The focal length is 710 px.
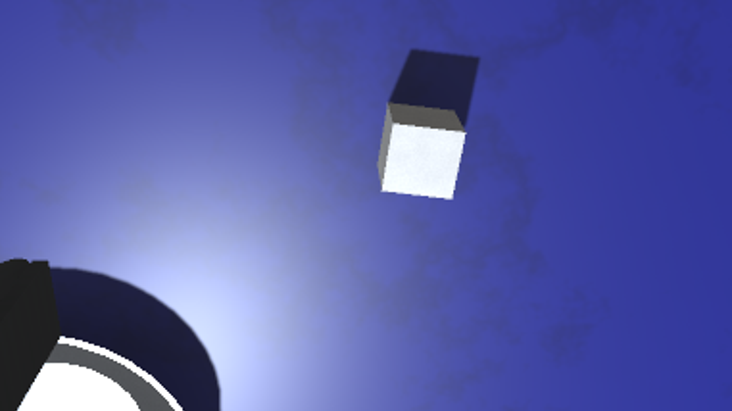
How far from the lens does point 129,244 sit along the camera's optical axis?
1.027 ft

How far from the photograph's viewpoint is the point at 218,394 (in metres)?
0.349

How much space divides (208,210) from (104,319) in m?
0.077

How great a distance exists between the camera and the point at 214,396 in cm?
35.0

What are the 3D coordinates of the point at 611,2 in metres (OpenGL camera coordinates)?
(0.095, 0.079, -0.278)

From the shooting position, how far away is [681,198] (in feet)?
1.033

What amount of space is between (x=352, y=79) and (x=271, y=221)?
0.240 ft

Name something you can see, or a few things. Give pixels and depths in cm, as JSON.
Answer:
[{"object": "plate", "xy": [95, 404], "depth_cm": 34.4}, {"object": "cube", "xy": [419, 150], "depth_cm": 27.1}]

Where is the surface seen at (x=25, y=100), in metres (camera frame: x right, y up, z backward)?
(-0.141, 0.043, -0.283)

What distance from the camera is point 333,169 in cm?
30.2

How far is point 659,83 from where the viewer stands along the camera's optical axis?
29.3cm

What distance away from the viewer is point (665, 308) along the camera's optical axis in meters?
0.338

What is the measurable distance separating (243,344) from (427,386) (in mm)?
92

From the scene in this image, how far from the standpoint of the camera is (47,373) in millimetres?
335
